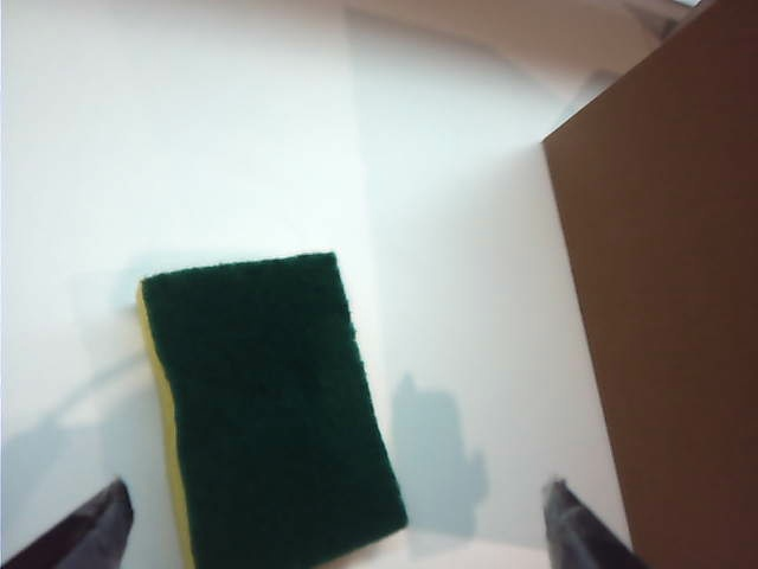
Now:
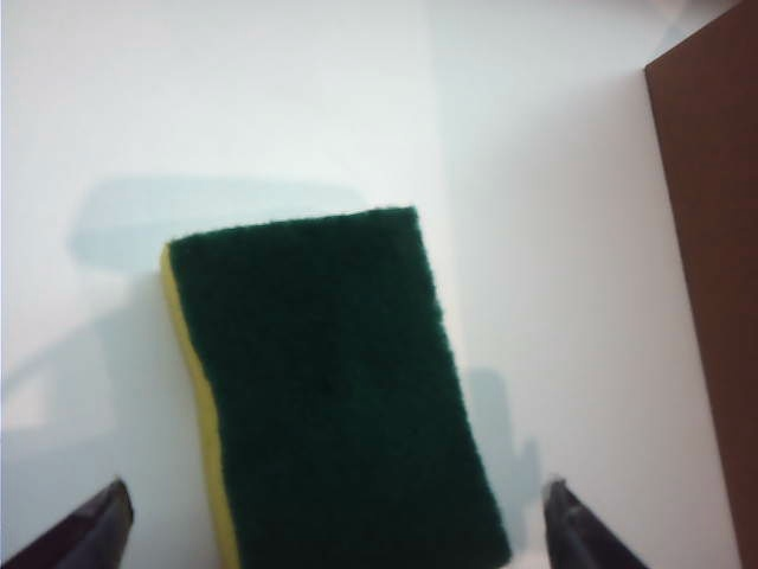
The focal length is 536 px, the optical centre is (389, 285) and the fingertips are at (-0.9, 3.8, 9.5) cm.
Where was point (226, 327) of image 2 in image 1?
[184, 342]
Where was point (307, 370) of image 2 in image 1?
[247, 375]
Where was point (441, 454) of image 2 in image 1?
[351, 441]
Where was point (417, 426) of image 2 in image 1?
[333, 419]
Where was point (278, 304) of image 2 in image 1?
[225, 325]
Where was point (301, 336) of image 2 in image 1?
[243, 349]
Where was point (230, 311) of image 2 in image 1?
[187, 330]
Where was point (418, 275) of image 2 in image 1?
[337, 303]
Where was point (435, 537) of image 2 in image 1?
[344, 506]
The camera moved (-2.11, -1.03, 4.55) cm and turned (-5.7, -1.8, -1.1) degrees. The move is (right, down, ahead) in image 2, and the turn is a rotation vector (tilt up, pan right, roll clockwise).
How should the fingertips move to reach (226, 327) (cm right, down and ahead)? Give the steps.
Match in image 1: (184, 342)
Lens distortion: small
Corrected for the turn = (184, 342) rotated by (5.7, 1.8, 1.1) degrees = (204, 284)
Parallax in y = 284 - 327 = -43 px
Pixels from centre = 284 - 285 = -1 px
Depth = (focal length · move down - pixels from centre · move ahead) / parallax = (536 · (-1.03) - (-1) · 4.55) / (-43) = (-552.08 - (-4.55)) / (-43) = -547.53 / (-43) = 12.7 cm
Right of the camera = (x - centre x) · depth / focal length = (226 - 389) · 12.7 / 536 = -3.9 cm
Down from the camera = (y - centre y) · depth / focal length = (327 - 285) · 12.7 / 536 = 1.0 cm
From the fingertips = (right, down, depth) - fingertips = (-3.9, 1.0, 12.7) - (-0.9, 3.8, 9.5) = (-3.0, -2.8, 3.2) cm
Between the fingers? no
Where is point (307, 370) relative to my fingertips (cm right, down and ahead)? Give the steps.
Match in image 1: (247, 375)
Lens distortion: small
Corrected for the turn = (247, 375) rotated by (5.7, 1.8, 1.1) degrees = (265, 318)
Parallax in y = 318 - 370 = -52 px
Pixels from centre = 318 - 285 = 33 px
Depth = (focal length · move down - pixels from centre · move ahead) / parallax = (536 · (-1.03) - 33 · 4.55) / (-52) = (-552.08 - 150.15) / (-52) = -702.23 / (-52) = 13.5 cm
Right of the camera = (x - centre x) · depth / focal length = (307 - 389) · 13.5 / 536 = -2.1 cm
Down from the camera = (y - centre y) · depth / focal length = (370 - 285) · 13.5 / 536 = 2.1 cm
From the fingertips = (right, down, depth) - fingertips = (-2.1, 2.1, 13.5) - (-0.9, 3.8, 9.5) = (-1.2, -1.7, 4.0) cm
Between the fingers? no
